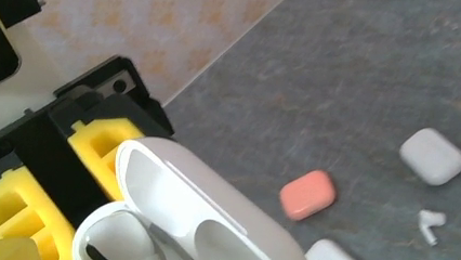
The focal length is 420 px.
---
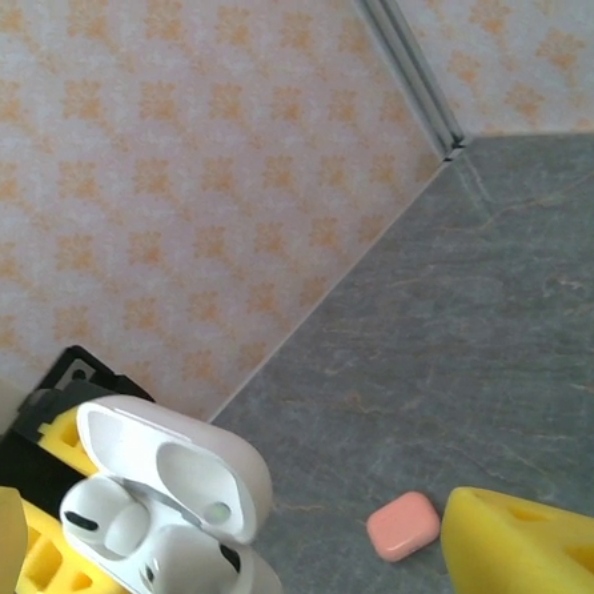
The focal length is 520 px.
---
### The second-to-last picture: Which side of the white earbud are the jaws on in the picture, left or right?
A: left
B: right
A

